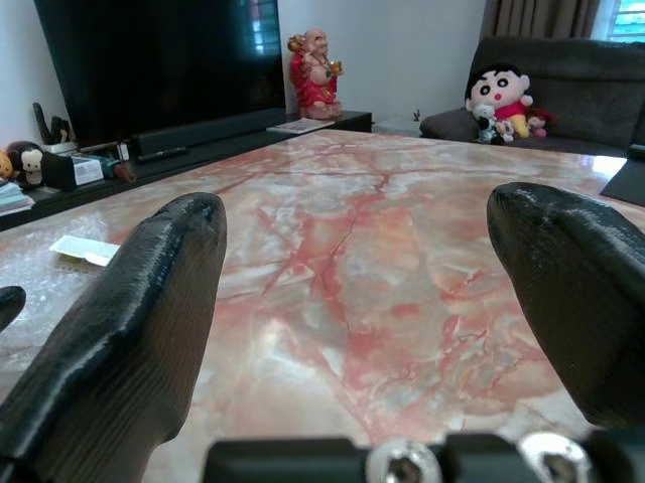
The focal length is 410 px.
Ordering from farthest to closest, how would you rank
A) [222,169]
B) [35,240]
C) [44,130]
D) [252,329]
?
[44,130] > [222,169] > [35,240] > [252,329]

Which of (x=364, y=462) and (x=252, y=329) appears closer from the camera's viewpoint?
(x=364, y=462)

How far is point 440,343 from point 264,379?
0.428 ft

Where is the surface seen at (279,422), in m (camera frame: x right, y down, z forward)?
(-0.023, 0.111, 0.248)

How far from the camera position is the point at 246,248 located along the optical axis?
45.9 cm

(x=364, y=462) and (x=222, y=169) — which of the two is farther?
(x=222, y=169)

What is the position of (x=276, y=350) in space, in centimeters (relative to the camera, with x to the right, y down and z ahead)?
(-3.0, 8.4, 30.4)

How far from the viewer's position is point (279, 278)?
397 millimetres

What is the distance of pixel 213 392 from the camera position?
27.0 cm

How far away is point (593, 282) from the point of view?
65mm

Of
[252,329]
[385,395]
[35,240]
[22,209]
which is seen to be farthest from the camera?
[22,209]

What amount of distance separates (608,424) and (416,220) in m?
0.446

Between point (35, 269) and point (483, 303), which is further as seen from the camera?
point (35, 269)

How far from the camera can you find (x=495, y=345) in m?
0.300

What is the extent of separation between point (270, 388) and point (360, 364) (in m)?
0.064

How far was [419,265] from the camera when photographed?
0.408 m

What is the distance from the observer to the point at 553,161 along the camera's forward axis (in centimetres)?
71.4

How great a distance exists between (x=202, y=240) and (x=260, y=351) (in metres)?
0.241

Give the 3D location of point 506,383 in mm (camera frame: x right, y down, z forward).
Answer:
(123, 96, 268)

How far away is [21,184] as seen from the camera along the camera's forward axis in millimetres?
1247

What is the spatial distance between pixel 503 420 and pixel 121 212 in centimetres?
53.2

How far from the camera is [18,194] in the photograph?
1.065m

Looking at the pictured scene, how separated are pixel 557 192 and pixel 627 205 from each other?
566 millimetres
